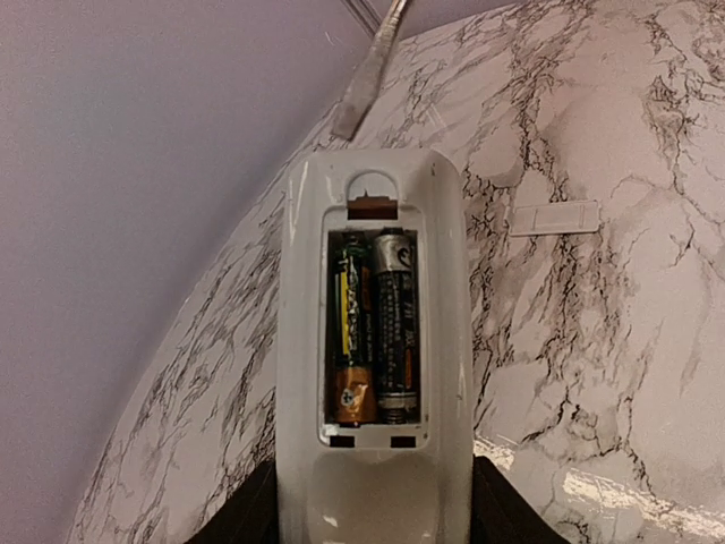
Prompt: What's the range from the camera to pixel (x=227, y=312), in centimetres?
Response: 37.9 cm

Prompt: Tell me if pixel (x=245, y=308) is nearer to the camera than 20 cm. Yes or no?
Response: no

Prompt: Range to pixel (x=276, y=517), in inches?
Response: 3.1 in

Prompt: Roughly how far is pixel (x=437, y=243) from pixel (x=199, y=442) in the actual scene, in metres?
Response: 0.288 m

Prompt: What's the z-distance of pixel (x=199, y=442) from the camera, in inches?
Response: 11.1 in

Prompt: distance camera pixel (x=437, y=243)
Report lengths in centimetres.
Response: 9.2 cm

